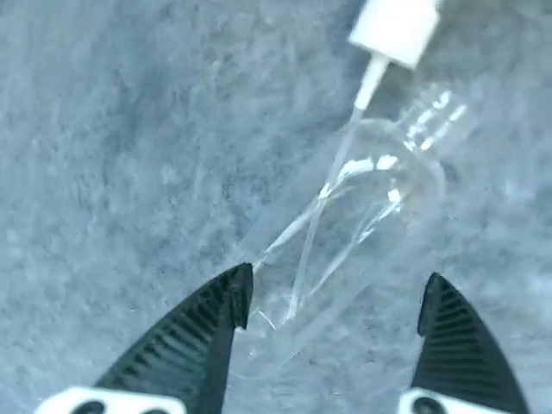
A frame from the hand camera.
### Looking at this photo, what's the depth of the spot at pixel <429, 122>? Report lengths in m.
0.119 m.

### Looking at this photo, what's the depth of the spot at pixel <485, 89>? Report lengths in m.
0.114 m.

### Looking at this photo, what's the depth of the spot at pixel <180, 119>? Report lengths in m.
0.138 m.

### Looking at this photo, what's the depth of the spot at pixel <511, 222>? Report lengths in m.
0.121 m.

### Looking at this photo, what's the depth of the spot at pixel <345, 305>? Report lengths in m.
0.141 m.

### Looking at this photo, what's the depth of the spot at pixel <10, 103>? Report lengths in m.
0.153 m.

